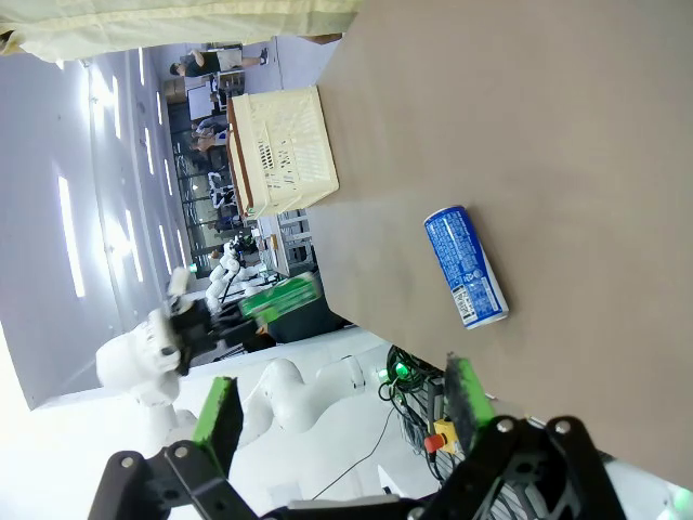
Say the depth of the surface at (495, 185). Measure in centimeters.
Its depth is about 39 centimeters.
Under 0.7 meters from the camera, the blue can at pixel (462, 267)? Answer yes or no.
yes
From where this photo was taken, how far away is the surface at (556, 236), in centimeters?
Around 32 centimeters.
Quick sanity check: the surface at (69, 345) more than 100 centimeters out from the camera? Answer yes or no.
yes
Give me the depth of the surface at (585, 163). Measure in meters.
It's about 0.27 meters away.
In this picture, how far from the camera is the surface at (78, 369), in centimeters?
It's 230 centimeters away.
